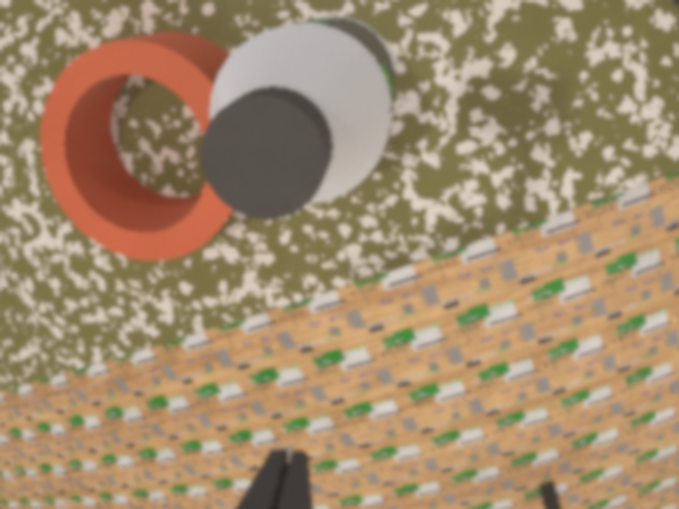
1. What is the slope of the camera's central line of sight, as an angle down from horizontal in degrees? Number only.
62
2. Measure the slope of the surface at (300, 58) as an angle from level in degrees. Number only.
62
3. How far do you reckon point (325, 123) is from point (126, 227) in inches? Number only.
6.3
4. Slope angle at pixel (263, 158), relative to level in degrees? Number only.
0
